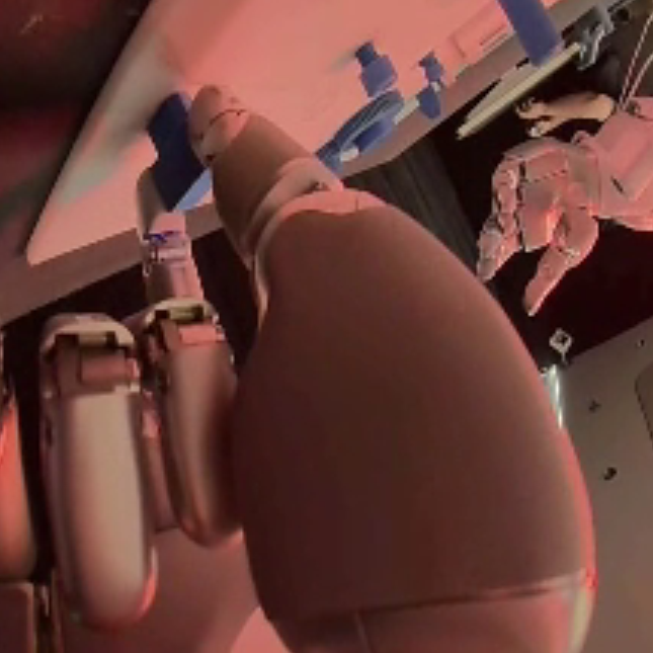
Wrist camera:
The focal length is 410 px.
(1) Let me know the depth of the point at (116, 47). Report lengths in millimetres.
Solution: roughly 87 mm
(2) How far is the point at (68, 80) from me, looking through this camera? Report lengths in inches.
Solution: roughly 3.3 in
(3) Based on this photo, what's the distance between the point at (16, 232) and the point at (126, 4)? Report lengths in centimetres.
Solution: roughly 9.8 cm
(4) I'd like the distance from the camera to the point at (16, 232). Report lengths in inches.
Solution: roughly 5.1 in
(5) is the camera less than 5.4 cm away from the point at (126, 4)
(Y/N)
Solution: N
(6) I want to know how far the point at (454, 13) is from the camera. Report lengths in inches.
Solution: roughly 6.6 in
